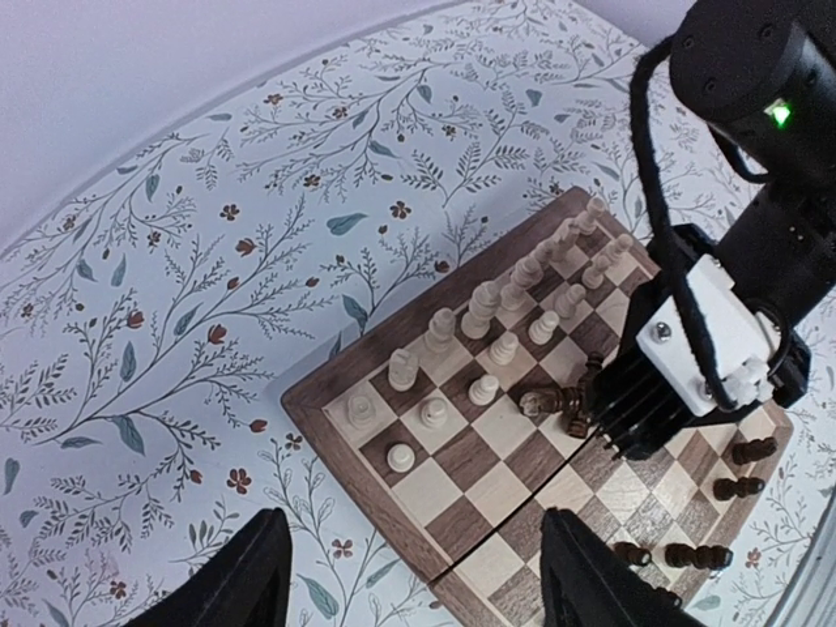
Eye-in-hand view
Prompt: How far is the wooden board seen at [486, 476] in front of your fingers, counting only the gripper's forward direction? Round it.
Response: 12cm.

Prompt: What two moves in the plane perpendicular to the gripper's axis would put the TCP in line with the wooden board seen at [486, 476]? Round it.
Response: 4cm to the right, 11cm down.

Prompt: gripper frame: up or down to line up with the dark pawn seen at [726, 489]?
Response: Down.

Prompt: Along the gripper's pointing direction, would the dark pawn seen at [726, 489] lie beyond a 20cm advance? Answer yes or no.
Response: No.

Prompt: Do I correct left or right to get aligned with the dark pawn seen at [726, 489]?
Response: Right.

